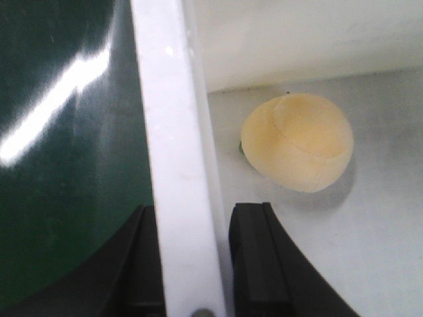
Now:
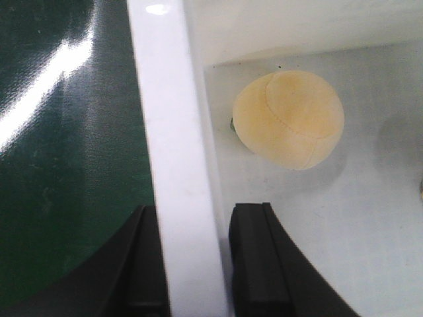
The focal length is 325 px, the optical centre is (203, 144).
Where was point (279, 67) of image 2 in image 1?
[288, 92]
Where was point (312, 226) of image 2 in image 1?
[319, 254]
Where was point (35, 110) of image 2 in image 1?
[43, 128]
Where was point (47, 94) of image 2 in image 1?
[58, 110]
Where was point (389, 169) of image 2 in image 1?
[401, 197]
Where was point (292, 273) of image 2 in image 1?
on the gripper
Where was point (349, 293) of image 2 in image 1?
out of view
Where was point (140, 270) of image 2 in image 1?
on the gripper
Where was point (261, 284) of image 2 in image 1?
on the gripper
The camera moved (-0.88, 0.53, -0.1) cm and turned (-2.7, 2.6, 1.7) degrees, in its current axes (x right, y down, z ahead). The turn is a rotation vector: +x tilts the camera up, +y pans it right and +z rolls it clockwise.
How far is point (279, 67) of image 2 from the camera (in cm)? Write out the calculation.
Same point in image 1: (288, 92)
Lens distortion: small
With the camera's turn undone = (288, 92) rotated by (2.7, -2.6, -1.7) degrees = (271, 75)
Disparity in x = 271 - 279 = -8 px, too small to triangulate
Depth ≈ 30.7 cm
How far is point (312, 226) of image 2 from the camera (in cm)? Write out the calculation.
Same point in image 1: (319, 254)
Lens distortion: small
With the camera's turn undone = (319, 254) rotated by (2.7, -2.6, -1.7) degrees = (304, 233)
Disparity in x = 304 - 312 = -8 px, too small to triangulate
Depth ≈ 30.3 cm
